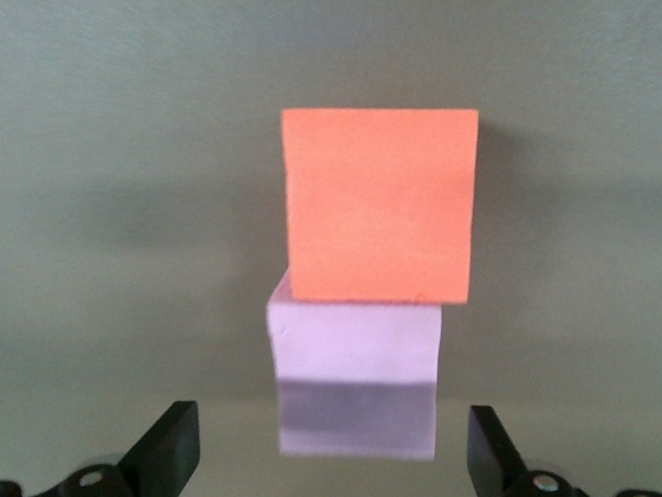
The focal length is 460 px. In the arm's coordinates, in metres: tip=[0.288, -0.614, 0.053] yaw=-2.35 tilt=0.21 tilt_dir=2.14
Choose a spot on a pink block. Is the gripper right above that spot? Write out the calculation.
Pink block: at (354, 373)
Going straight down, the gripper lands at: (335, 423)
Offset right in the picture ≈ 0.007 m
Offset up in the picture ≈ 0.021 m
Picture right, in the arm's axes = (cos(yaw), sin(yaw)) = (cos(-2.35), sin(-2.35)) = (-0.703, -0.711)
Picture up, in the arm's axes = (-sin(yaw), cos(yaw)) = (0.711, -0.703)
Move = offset right × picture right + offset up × picture up = 0.007 × (-0.703, -0.711) + 0.021 × (0.711, -0.703) = (0.010, -0.020) m
New position = tip + move = (0.288, -0.614) + (0.010, -0.020) = (0.298, -0.634) m
Distance to move = √(0.010² + (-0.020)²) = 0.022 m
Lined up (within 0.02 m)? 0.022 ≥ 0.02, so no
